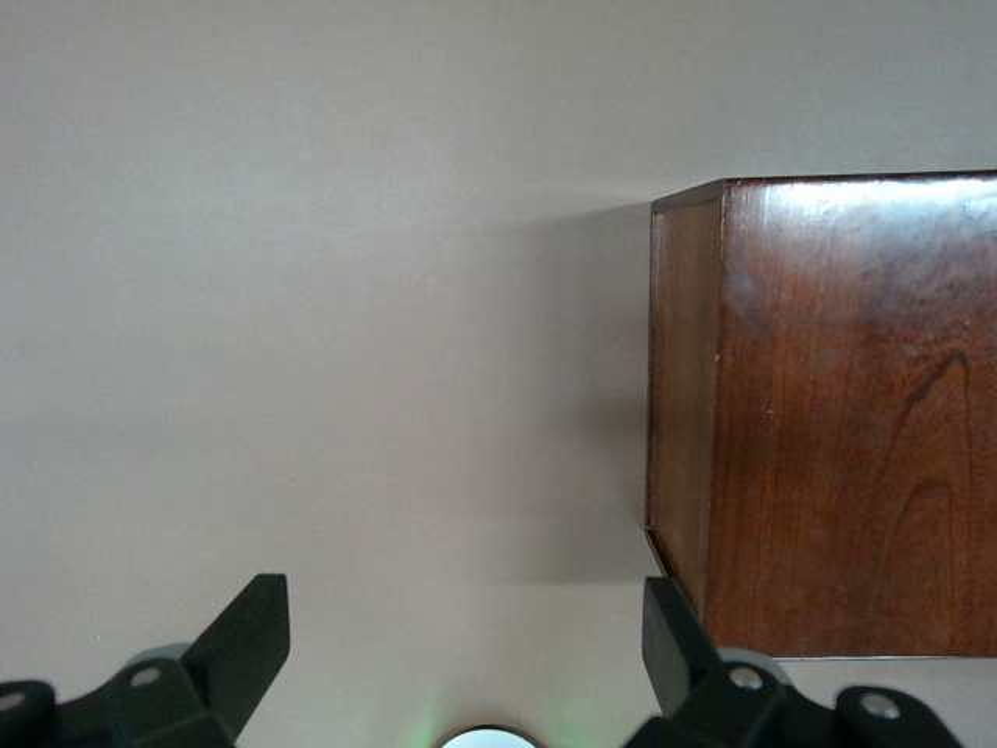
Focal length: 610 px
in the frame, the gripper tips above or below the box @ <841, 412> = Below
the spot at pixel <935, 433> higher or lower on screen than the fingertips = Higher
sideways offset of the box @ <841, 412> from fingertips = 238 millimeters to the right
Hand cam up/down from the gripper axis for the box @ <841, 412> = Up
